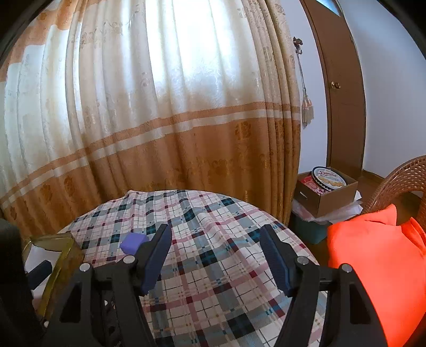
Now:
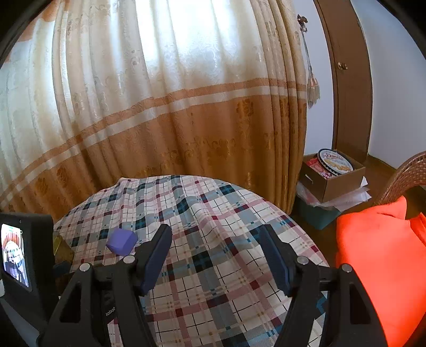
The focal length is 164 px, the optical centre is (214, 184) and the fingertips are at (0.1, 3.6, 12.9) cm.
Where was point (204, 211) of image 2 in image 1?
[208, 218]
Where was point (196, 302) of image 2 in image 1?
[204, 290]
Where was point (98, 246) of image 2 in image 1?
[110, 249]
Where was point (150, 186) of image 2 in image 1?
[159, 198]
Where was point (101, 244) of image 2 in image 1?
[113, 247]
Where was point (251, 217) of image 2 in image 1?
[248, 222]
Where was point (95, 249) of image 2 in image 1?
[107, 251]
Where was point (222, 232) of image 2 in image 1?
[225, 234]
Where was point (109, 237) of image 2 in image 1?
[120, 241]
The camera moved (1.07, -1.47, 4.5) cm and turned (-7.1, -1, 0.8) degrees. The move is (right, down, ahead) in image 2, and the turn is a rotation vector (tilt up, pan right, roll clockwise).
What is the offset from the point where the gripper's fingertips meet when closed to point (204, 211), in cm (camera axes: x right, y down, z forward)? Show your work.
Match in image 1: (208, 218)
Lens distortion: too large to triangulate
Depth by eye ≈ 23.4 cm
Right of the camera = (x − centre x) × depth / focal length = (204 − 214) × 23.4 / 164 = -1.4 cm
Down from the camera = (y − centre y) × depth / focal length = (211 − 184) × 23.4 / 164 = 3.9 cm
From the fingertips = (right, down, depth) − fingertips = (-1.4, 3.9, 23.4) − (0.1, 3.6, 12.9) = (-1.5, 0.3, 10.5) cm
Between the fingers? no
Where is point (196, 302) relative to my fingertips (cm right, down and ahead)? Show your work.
Match in image 1: (204, 290)
Lens distortion: too large to triangulate
Depth by eye ≈ 13.4 cm
Right of the camera ≈ -1.9 cm
Down from the camera ≈ 11.9 cm
From the fingertips = (right, down, depth) − fingertips = (-1.9, 11.9, 13.4) − (0.1, 3.6, 12.9) = (-2.0, 8.3, 0.5) cm
Between the fingers? no
